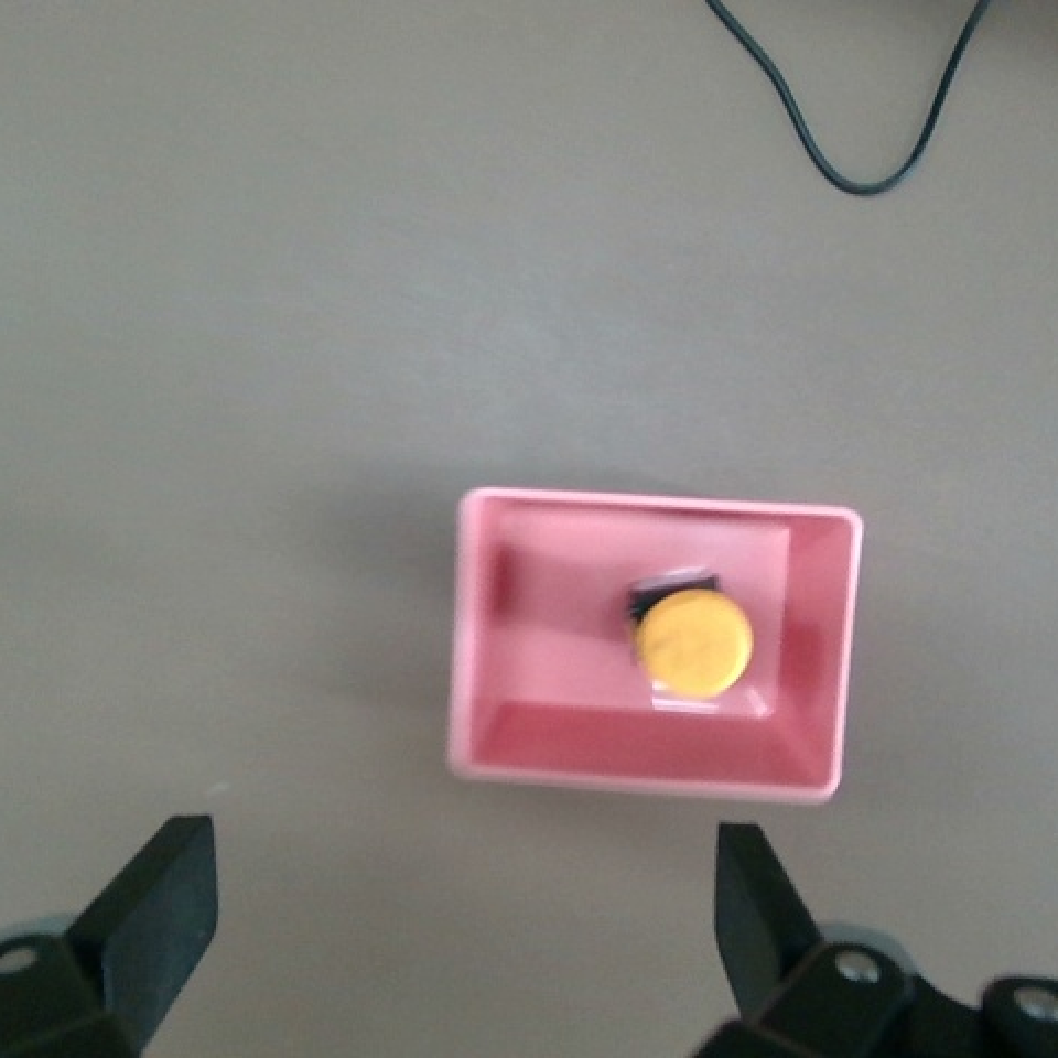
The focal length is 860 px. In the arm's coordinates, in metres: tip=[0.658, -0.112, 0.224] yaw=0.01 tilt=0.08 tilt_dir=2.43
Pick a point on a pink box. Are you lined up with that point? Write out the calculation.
Pink box: at (556, 706)
Where the gripper would land: (532, 634)
Offset right in the picture ~ 0.011 m
Offset up in the picture ~ -0.033 m
Picture right, in the arm's axes = (cos(yaw), sin(yaw)) = (cos(0.01), sin(0.01)) = (1.000, 0.010)
Picture up, in the arm's axes = (-sin(yaw), cos(yaw)) = (-0.010, 1.000)
Move = offset right * picture right + offset up * picture up = 0.011 * (1.000, 0.010) + (-0.033) * (-0.010, 1.000) = (0.011, -0.033) m
New position = tip + move = (0.658, -0.112) + (0.011, -0.033) = (0.669, -0.145) m
Length of the move = sqrt(0.011**2 + (-0.033)**2) = 0.035 m
Lined up (within 0.02 m)? 0.035 >= 0.02, so no
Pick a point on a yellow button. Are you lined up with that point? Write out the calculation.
Yellow button: at (693, 638)
Where the gripper would land: (532, 634)
Offset right in the picture ~ 0.061 m
Offset up in the picture ~ 0.013 m
Picture right, in the arm's axes = (cos(yaw), sin(yaw)) = (cos(0.01), sin(0.01)) = (1.000, 0.010)
Picture up, in the arm's axes = (-sin(yaw), cos(yaw)) = (-0.010, 1.000)
Move = offset right * picture right + offset up * picture up = 0.061 * (1.000, 0.010) + 0.013 * (-0.010, 1.000) = (0.061, 0.014) m
New position = tip + move = (0.658, -0.112) + (0.061, 0.014) = (0.719, -0.098) m
Length of the move = sqrt(0.061**2 + 0.014**2) = 0.063 m
Lined up (within 0.02 m)? 0.063 >= 0.02, so no
